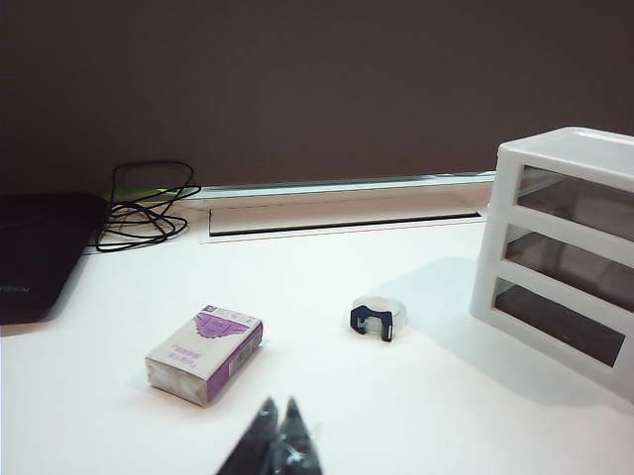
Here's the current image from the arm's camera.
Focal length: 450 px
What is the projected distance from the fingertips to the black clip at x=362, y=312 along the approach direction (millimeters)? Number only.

250

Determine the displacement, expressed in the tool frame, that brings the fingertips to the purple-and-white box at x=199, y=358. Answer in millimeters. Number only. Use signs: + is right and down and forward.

[-82, 152, 175]

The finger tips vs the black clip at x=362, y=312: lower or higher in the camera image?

lower

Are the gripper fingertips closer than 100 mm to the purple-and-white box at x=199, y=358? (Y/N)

N

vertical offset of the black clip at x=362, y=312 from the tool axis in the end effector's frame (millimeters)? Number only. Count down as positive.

169

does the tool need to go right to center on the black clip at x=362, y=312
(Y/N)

Y

